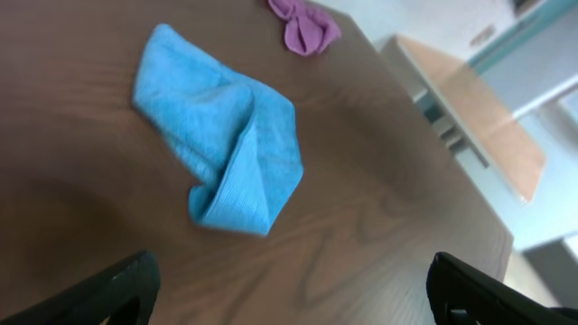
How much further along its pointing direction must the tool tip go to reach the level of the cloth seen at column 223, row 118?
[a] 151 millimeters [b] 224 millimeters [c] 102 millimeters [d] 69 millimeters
[b]

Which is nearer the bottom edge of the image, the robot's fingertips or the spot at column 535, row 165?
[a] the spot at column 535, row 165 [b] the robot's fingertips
[b]

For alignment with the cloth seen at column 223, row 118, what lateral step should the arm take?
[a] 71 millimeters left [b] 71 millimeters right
[a]

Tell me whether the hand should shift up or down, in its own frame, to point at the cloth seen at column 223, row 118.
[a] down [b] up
[a]

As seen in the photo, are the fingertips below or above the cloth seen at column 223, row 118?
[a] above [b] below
[b]

